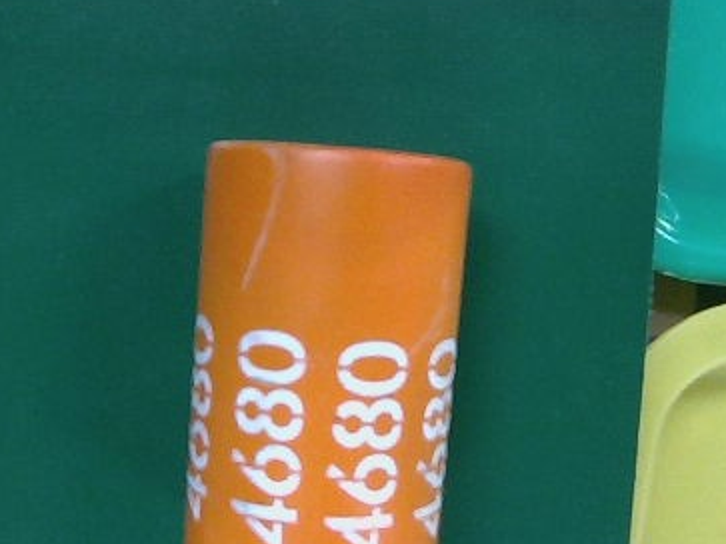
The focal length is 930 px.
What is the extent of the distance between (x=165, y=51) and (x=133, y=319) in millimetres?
52

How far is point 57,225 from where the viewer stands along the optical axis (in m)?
0.177

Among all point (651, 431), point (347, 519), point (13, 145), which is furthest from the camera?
point (651, 431)

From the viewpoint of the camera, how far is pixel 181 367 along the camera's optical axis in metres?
0.182

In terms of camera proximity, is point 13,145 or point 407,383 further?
point 13,145

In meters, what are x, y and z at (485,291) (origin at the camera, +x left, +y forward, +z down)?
(-0.024, 0.186, 0.004)

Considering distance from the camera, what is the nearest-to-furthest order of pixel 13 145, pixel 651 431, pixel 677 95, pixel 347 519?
pixel 347 519 < pixel 13 145 < pixel 651 431 < pixel 677 95

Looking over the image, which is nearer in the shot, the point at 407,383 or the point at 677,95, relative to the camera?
the point at 407,383

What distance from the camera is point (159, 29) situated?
0.573 ft

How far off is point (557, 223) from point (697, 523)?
0.129 meters

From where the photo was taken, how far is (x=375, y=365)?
0.142 m

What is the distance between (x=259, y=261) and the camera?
14.1cm

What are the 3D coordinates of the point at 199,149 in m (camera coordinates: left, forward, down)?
(0.032, 0.178, -0.024)

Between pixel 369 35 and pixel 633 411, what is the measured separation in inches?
3.59

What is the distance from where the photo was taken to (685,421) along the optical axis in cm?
26.4

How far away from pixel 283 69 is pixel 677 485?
0.168 metres

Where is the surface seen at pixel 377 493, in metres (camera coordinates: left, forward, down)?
(-0.002, 0.145, 0.035)

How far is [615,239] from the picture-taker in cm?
18.6

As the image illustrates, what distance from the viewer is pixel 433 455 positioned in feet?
0.500

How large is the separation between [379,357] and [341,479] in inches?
0.78

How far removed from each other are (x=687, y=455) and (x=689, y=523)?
0.066 ft

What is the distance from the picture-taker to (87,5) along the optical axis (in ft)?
0.568

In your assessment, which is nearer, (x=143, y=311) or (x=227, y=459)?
(x=227, y=459)
